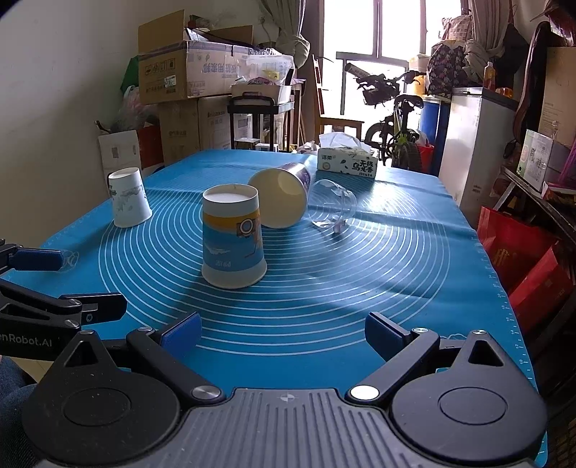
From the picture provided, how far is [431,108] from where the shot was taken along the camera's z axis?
5.667ft

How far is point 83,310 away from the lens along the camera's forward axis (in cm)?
11.5

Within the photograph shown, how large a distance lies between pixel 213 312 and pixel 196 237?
13.8 cm

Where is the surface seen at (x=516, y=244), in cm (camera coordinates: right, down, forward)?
(88.6, -4.5, 76.8)

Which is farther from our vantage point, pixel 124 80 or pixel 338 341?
pixel 124 80

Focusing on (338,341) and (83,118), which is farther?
(83,118)

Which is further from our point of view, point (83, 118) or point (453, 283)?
point (83, 118)

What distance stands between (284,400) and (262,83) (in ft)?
3.504

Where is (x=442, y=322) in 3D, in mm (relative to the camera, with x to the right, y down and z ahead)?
(152, 64, 227)

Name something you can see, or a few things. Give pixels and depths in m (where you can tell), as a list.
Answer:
- tissue box (347, 163): 0.557 m
- purple paper cup (283, 194): 0.340 m
- white freezer (475, 144): 1.060 m
- white patterned paper cup (129, 199): 0.350 m
- clear plastic cup (333, 209)

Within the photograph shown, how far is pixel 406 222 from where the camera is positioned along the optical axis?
1.285 feet

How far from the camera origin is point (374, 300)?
10.05 inches

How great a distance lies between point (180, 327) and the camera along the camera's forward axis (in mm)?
112

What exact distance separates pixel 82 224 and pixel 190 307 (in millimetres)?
321

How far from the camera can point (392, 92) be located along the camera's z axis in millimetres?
1301

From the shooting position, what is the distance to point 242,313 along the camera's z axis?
0.782 ft

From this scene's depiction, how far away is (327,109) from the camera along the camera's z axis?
267.6 cm

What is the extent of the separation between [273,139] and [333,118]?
3.782 feet
